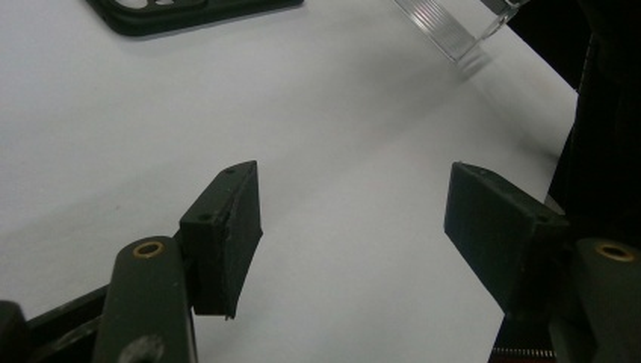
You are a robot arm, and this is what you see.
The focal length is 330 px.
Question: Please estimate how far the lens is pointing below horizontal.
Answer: 51°

